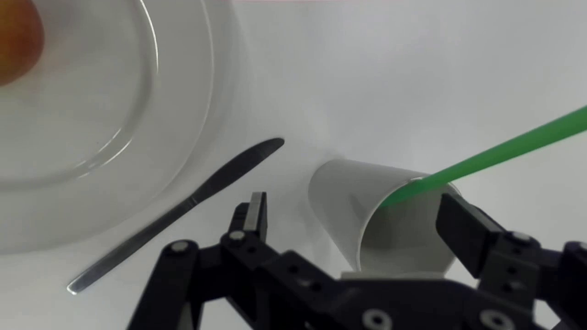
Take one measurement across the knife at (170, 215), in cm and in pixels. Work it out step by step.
Real size ≈ 20.3 cm
Edges: (68, 290), (278, 137)
Size in the image = √((278 - 68)² + (290 - 137)²) = 260 px
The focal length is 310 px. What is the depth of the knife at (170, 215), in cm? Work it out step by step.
Distance from the camera = focal length · real size / size in the image = 310 · 20.3 / 260 = 24.2 cm
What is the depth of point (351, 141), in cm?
29.3
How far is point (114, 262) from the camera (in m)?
0.25
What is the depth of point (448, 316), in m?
0.07
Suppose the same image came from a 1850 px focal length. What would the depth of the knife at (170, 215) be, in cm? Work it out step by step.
Distance from the camera = focal length · real size / size in the image = 1850 · 20.3 / 260 = 144.4 cm
